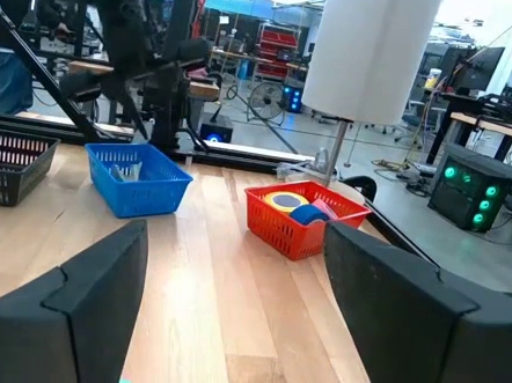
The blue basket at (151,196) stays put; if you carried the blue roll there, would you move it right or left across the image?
Left
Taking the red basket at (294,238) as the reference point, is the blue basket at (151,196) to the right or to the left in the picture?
Left
